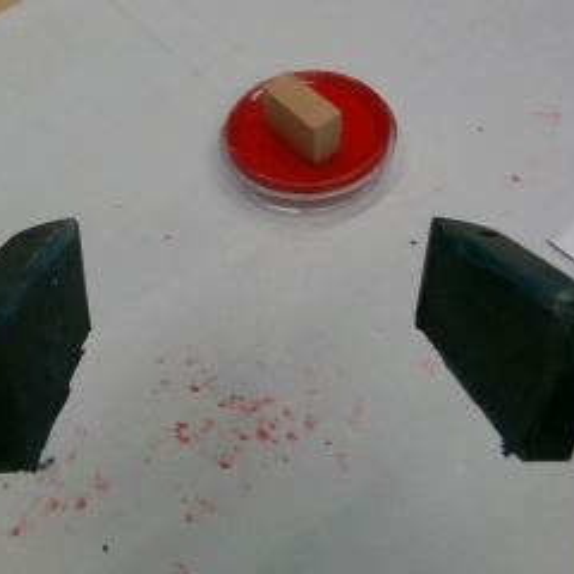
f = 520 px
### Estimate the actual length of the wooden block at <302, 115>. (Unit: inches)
1.6

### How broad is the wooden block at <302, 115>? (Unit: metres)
0.024

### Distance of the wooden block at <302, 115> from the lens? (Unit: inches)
8.3

